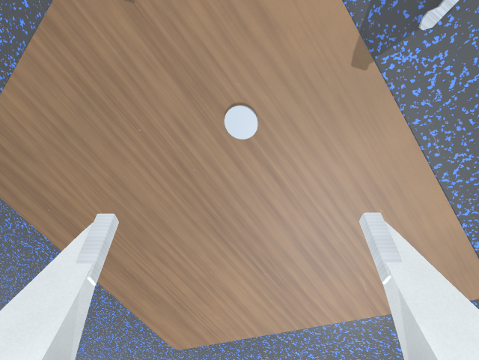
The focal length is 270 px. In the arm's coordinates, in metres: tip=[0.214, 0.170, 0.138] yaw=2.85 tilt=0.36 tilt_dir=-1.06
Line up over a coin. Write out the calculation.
Coin: pixel (241, 122)
Where the gripper would land: (268, 146)
Error right in the image ≈ -0.018 m
Error up in the image ≈ 0.016 m
Image right, in the arm's axes = (cos(yaw), sin(yaw)) = (cos(2.85), sin(2.85)) = (-0.958, 0.287)
Image up, in the arm's axes = (-sin(yaw), cos(yaw)) = (-0.287, -0.958)
Move = error right · image right + error up · image up = -0.018 · (-0.958, 0.287) + 0.016 · (-0.287, -0.958) = (0.013, -0.020) m
New position = tip + move = (0.214, 0.170) + (0.013, -0.020) = (0.227, 0.150) m
Distance to move = √(0.013² + (-0.020)²) = 0.024 m
Lined up already (within 0.02 m)? 0.024 ≥ 0.02, so no
